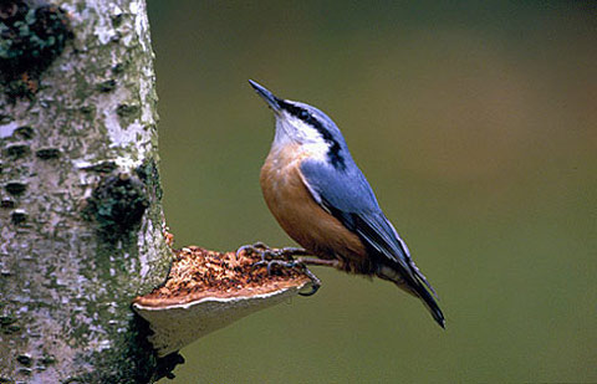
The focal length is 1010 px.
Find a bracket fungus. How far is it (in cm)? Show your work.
Position in the image: (212, 295)
Endpoints: (143, 317), (300, 267)
Span in the image = √((300 - 143)² + (317 - 267)²) = 165 px
Actual span ≈ 6.2 cm
Depth = focal length · actual span / span in the image = 1010 · 6.2 / 165 = 38.0 cm
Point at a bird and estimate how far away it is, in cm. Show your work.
Position in the image: (331, 201)
Endpoints: (249, 80), (440, 326)
Span in the image = √((440 - 249)² + (326 - 80)²) = 311 px
Actual span ≈ 14.5 cm
Depth = focal length · actual span / span in the image = 1010 · 14.5 / 311 = 47.1 cm
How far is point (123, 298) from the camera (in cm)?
36.6
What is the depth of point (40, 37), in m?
0.339
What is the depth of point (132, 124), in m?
0.362
